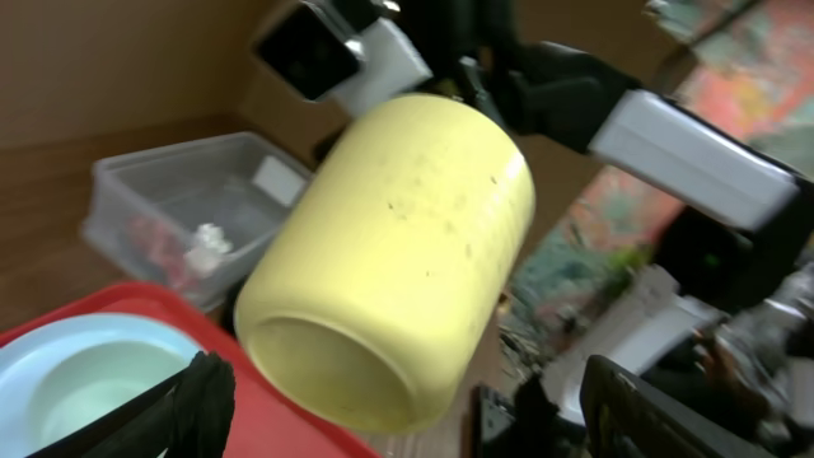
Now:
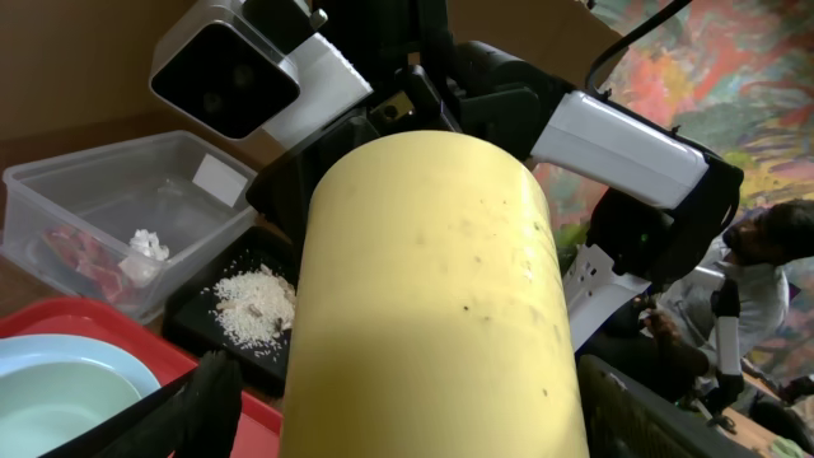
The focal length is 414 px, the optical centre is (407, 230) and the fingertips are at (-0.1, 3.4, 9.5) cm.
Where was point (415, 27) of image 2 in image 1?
[481, 25]
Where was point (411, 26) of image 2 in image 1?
[477, 24]
